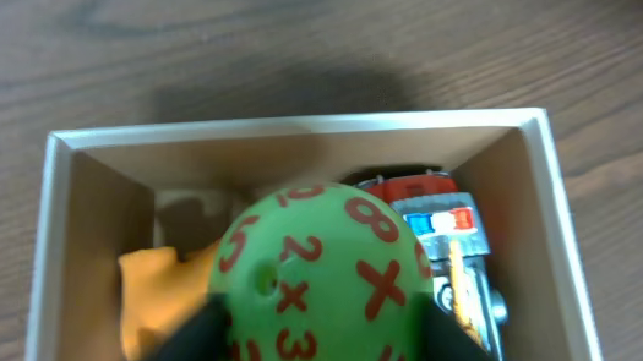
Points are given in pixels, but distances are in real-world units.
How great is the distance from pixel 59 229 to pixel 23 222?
0.12 metres

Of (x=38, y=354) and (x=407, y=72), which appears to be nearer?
(x=38, y=354)

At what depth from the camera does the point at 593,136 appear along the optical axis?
0.26m

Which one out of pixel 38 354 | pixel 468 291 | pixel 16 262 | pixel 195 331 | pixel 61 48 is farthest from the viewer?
pixel 61 48

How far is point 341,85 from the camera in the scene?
26.3 cm

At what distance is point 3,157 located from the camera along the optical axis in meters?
0.24

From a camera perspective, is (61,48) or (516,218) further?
(61,48)

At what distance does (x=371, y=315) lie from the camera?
0.08m

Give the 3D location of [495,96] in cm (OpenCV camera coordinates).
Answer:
(11.6, -5.7, 26.6)

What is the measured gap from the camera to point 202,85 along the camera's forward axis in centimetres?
25.8

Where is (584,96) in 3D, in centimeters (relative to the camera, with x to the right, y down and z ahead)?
(17.8, -5.7, 26.9)

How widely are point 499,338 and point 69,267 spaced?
17.4 centimetres

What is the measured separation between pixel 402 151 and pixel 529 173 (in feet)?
0.18

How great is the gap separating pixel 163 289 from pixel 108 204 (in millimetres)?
47

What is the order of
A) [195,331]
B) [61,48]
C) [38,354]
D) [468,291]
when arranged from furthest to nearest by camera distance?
1. [61,48]
2. [468,291]
3. [38,354]
4. [195,331]

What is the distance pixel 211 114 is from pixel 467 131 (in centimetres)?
15.9

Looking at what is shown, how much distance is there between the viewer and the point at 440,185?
0.19 m

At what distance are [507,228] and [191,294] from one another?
0.14m

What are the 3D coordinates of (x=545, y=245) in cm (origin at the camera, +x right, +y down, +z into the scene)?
(8.8, 2.5, 15.7)

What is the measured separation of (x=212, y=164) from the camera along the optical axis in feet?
0.63

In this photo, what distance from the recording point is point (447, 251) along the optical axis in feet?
0.57

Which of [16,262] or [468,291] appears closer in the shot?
[468,291]

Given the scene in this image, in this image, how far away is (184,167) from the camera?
192 millimetres
